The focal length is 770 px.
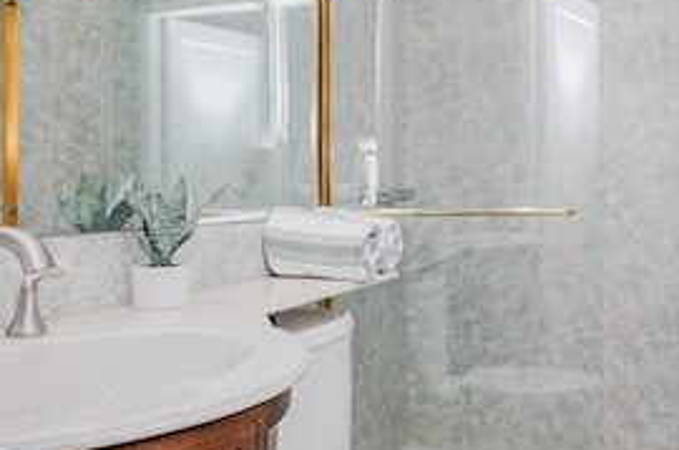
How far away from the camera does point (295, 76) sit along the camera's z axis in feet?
7.06

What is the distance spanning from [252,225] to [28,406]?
0.88m

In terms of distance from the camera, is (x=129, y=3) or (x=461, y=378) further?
(x=461, y=378)

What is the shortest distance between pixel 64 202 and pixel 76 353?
35 centimetres

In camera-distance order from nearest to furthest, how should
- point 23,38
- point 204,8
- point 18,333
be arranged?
point 18,333
point 23,38
point 204,8

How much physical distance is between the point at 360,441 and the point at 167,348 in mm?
1131

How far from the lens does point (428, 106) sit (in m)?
2.27

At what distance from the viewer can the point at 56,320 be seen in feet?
4.45

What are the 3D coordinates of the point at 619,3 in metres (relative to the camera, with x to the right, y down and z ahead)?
(1.00, -0.79, 2.64)

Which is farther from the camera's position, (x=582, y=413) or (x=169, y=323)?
(x=582, y=413)

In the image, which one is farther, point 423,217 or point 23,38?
point 423,217

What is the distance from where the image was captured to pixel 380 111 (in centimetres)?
231

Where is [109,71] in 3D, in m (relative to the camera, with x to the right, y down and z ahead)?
(-0.45, -0.31, 1.56)

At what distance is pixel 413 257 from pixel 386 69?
58cm

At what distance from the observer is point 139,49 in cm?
165

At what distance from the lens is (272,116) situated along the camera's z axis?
2.08 meters

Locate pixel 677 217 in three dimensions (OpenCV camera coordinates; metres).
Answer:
(1.21, -0.03, 2.66)

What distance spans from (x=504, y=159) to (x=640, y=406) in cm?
116

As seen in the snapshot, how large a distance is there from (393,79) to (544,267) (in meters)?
0.72

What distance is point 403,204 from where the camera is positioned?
2.30 meters

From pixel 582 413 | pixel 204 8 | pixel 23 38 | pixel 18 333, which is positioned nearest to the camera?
pixel 18 333

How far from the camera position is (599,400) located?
2.30m

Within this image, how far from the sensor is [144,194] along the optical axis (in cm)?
152
